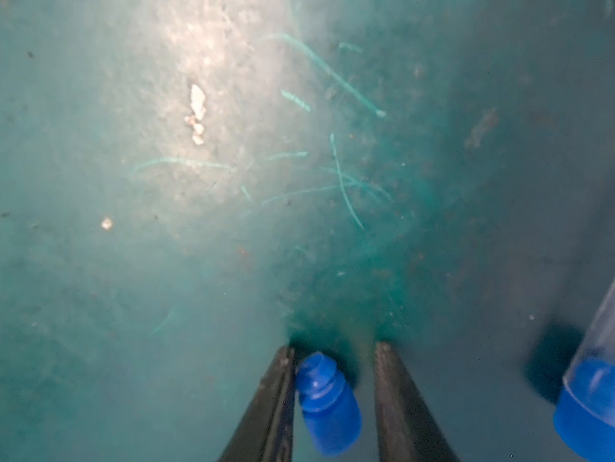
**How far from the tips of my gripper is the loose blue stopper at (328, 407), in m? Just the number.**
0.009

